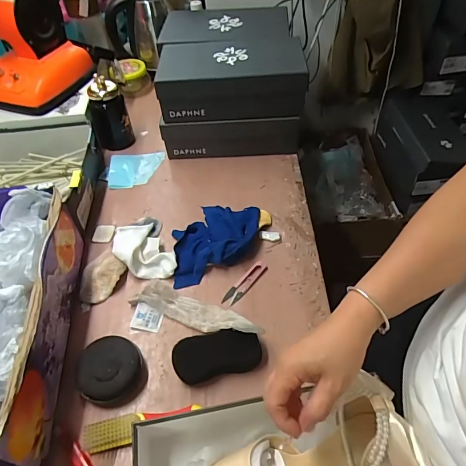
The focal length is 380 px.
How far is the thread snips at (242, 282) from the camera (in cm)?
65.1
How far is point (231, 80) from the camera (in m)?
0.747
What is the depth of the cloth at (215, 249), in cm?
69.6
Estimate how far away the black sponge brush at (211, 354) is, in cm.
55.4
